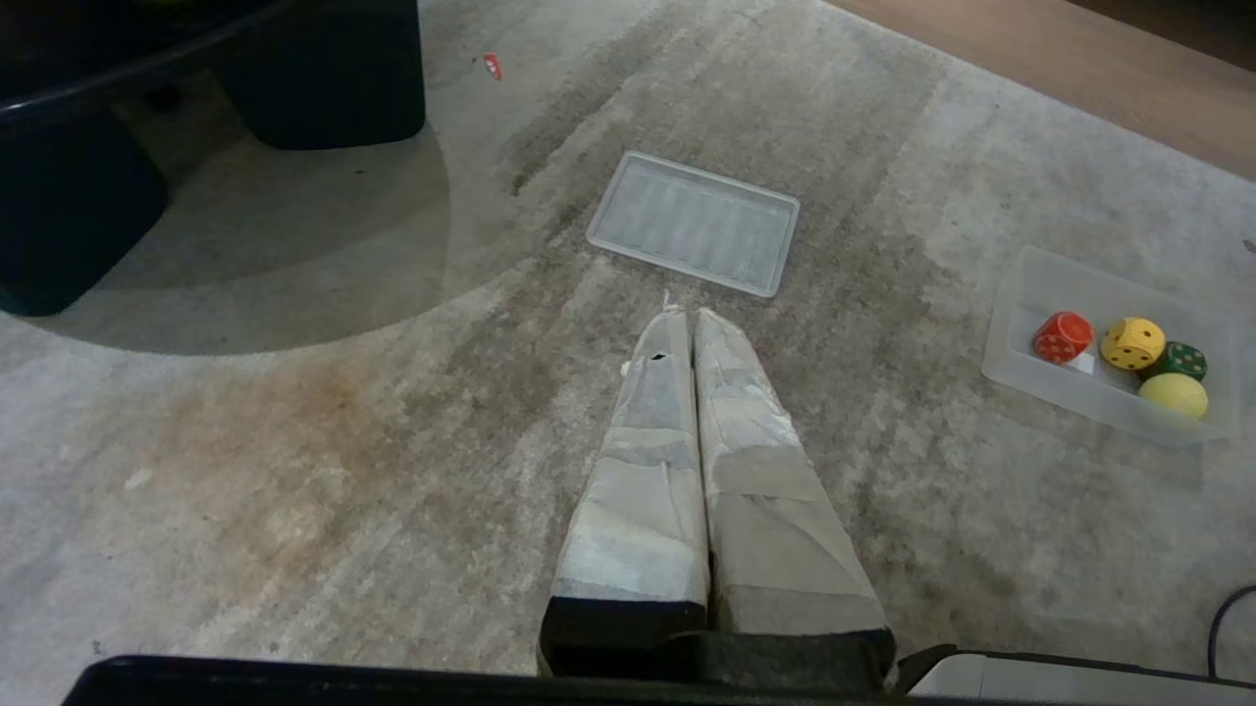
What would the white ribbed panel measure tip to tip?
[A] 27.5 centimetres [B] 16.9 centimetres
[A]

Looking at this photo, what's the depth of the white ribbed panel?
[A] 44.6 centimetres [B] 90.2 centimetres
[B]

